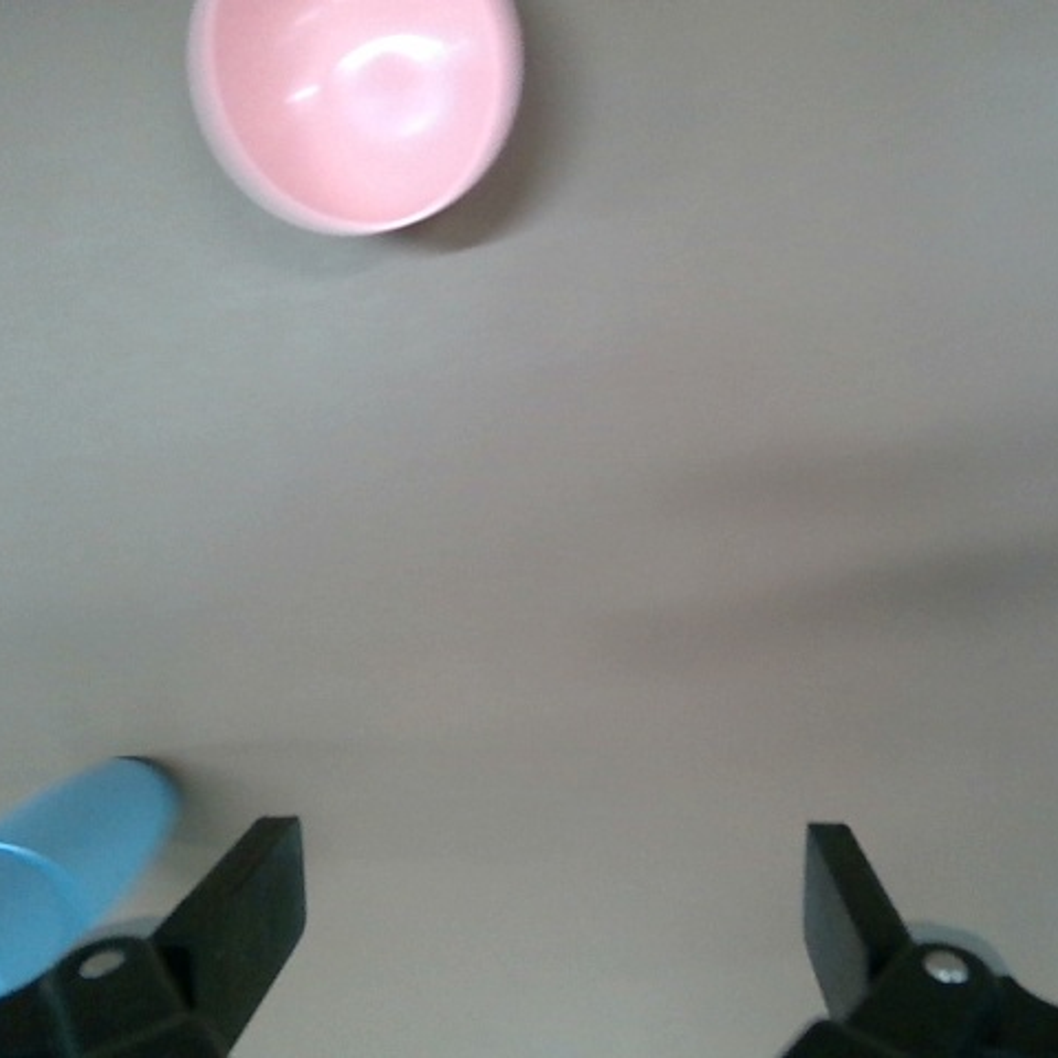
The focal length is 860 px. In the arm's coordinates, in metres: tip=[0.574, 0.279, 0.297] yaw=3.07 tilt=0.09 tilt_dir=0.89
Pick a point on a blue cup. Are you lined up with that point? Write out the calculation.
Blue cup: at (7, 898)
Going straight down, the gripper lands at: (622, 536)
Gap right in the image ~ -0.275 m
Gap up in the image ~ -0.140 m
Image right, in the arm's axes = (cos(yaw), sin(yaw)) = (cos(3.07), sin(3.07)) = (-0.997, 0.072)
Image up, in the arm's axes = (-sin(yaw), cos(yaw)) = (-0.072, -0.997)
Move = gap right * image right + gap up * image up = -0.275 * (-0.997, 0.072) + (-0.140) * (-0.072, -0.997) = (0.284, 0.120) m
New position = tip + move = (0.574, 0.279) + (0.284, 0.120) = (0.858, 0.399) m
Length of the move = sqrt(0.284**2 + 0.120**2) = 0.308 m
Lined up (within 0.02 m)? 0.308 >= 0.02, so no
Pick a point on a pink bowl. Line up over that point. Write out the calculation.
Pink bowl: at (355, 115)
Going straight down, the gripper lands at: (622, 536)
Gap right in the image ~ -0.123 m
Gap up in the image ~ 0.209 m
Image right, in the arm's axes = (cos(yaw), sin(yaw)) = (cos(3.07), sin(3.07)) = (-0.997, 0.072)
Image up, in the arm's axes = (-sin(yaw), cos(yaw)) = (-0.072, -0.997)
Move = gap right * image right + gap up * image up = -0.123 * (-0.997, 0.072) + 0.209 * (-0.072, -0.997) = (0.108, -0.217) m
New position = tip + move = (0.574, 0.279) + (0.108, -0.217) = (0.682, 0.062) m
Length of the move = sqrt(0.108**2 + (-0.217)**2) = 0.242 m
Lined up before the move (within 0.02 m)? 0.242 >= 0.02, so no
